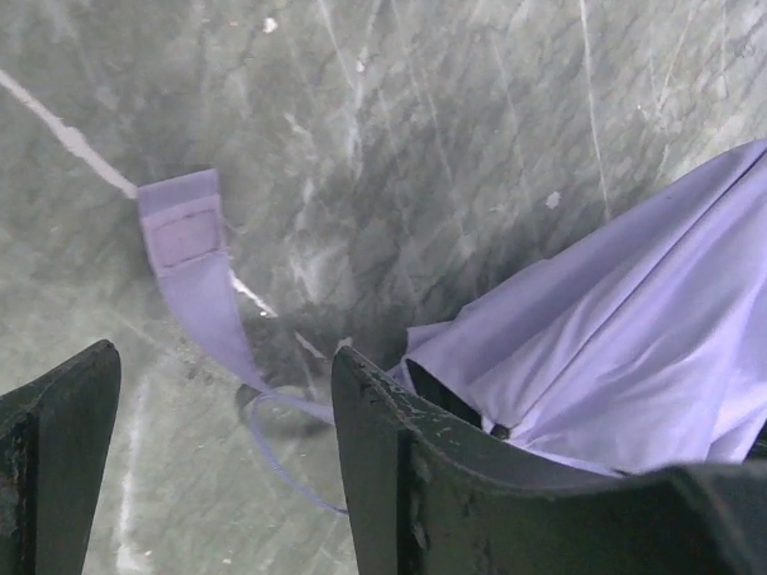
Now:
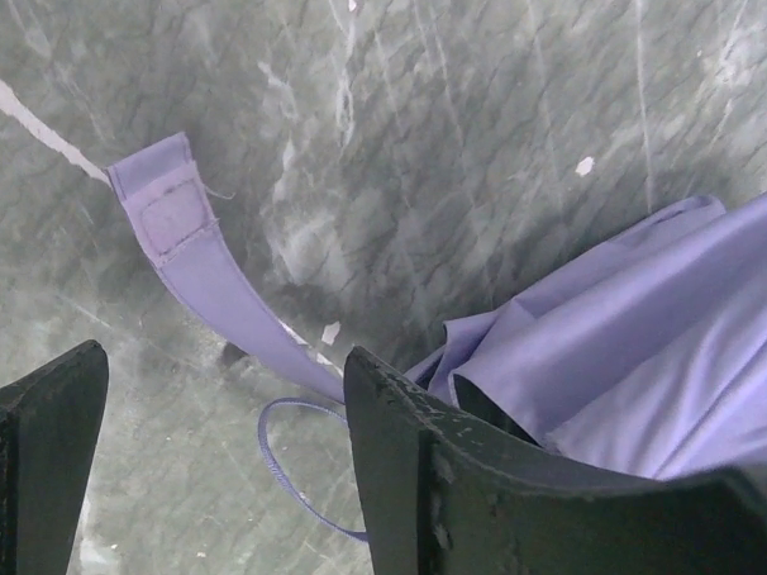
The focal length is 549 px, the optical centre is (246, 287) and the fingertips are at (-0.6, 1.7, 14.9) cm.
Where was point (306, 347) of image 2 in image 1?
[322, 361]
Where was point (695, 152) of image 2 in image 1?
[643, 188]
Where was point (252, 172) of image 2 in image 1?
[278, 205]
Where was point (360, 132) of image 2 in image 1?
[367, 171]
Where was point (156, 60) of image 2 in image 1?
[202, 111]
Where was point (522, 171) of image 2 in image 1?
[501, 204]
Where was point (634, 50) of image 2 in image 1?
[587, 103]
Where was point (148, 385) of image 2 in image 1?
[184, 396]
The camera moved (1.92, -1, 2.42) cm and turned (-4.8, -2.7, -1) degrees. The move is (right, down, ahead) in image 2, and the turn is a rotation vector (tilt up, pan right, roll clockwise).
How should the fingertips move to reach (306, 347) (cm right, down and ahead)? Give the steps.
Same point in image 1: (322, 361)
Lens distortion: small
Corrected for the turn = (322, 361) rotated by (4.8, 2.7, 1) degrees = (347, 317)
Parallax in x = 347 − 306 = 41 px
Pixels from centre = 347 − 246 = 101 px
Depth = (focal length × move right − pixels from centre × move ahead) ÷ parallax = (549 × 1.92 − 101 × 2.42) ÷ 41 = (1054.08 − 244.42) ÷ 41 = 809.66 ÷ 41 = 19.7 cm
Right of the camera = (x − centre x) × depth ÷ focal length = (306 − 246) × 19.7 ÷ 549 = 2.2 cm
Down from the camera = (y − centre y) × depth ÷ focal length = (347 − 287) × 19.7 ÷ 549 = 2.2 cm
From the fingertips = (right, down, depth) − fingertips = (2.2, 2.2, 19.7) − (-0.6, 1.7, 14.9) = (2.8, 0.5, 4.8) cm
Would closing now pinch that exact spot? no
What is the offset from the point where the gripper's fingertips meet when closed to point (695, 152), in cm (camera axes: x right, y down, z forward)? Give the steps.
Same point in image 1: (643, 188)
Lens distortion: small
Corrected for the turn = (643, 188) rotated by (4.8, 2.7, 1) degrees = (694, 143)
Parallax in y = 143 − 152 = -9 px, too small to triangulate
Estimated depth ≈ 21.2 cm
Right of the camera ≈ 17.6 cm
Down from the camera ≈ -5.3 cm
From the fingertips = (right, down, depth) − fingertips = (17.6, -5.3, 21.2) − (-0.6, 1.7, 14.9) = (18.2, -7.0, 6.3) cm
Would closing now pinch that exact spot? no
